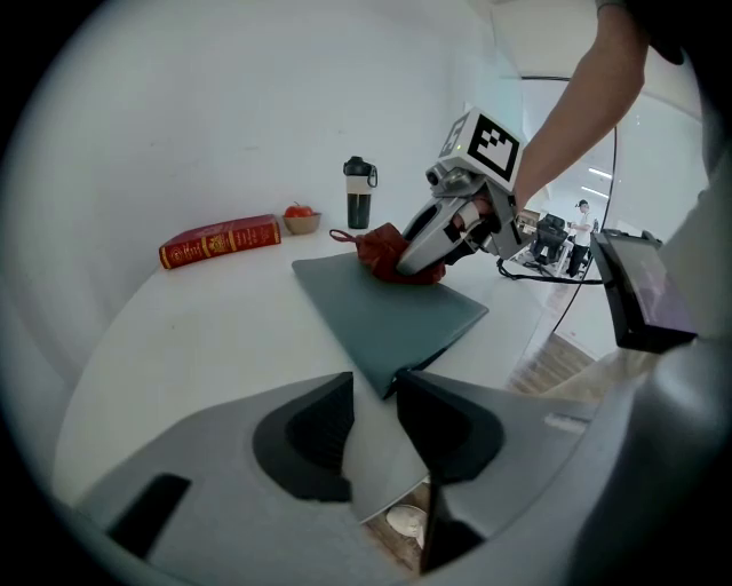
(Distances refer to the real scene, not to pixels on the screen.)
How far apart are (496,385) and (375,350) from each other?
10.4 centimetres

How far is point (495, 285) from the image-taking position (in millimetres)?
243

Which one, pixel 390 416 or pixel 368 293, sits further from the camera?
pixel 368 293

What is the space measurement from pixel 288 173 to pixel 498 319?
1.966 ft

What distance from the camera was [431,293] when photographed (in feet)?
0.673

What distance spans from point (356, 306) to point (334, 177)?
0.506 metres

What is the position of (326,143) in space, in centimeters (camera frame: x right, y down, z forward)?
(-12.8, -45.7, 42.9)

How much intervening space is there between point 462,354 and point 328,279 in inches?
6.95

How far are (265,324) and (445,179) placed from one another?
0.799ft

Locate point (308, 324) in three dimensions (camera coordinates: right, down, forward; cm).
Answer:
(-5.8, 3.2, 16.0)

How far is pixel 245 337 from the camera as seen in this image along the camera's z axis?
13.8 cm

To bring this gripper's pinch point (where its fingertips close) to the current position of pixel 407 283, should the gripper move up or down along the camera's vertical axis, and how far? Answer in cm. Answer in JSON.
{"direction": "up", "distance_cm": 6.3}

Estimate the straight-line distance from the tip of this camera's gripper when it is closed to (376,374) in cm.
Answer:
2.1

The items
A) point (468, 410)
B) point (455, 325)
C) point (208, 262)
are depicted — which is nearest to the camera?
point (468, 410)

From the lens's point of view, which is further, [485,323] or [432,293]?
[432,293]

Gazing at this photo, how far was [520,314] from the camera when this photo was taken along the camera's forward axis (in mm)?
183

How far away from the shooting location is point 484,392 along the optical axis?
74 millimetres

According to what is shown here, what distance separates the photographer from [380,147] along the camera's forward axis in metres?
0.509

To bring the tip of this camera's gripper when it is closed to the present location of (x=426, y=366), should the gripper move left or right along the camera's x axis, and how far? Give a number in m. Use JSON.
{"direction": "right", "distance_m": 0.042}

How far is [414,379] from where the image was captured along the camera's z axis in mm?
99

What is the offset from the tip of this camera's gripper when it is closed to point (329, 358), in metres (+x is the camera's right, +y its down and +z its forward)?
(-0.038, 0.000, 0.020)

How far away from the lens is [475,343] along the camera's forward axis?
14.5cm

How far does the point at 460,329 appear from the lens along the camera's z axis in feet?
0.523

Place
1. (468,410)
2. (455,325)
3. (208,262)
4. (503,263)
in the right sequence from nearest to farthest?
(468,410)
(455,325)
(208,262)
(503,263)

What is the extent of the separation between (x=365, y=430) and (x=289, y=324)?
0.380ft

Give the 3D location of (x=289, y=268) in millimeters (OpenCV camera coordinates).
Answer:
(-126, -37, 263)

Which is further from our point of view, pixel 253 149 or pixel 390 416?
pixel 253 149
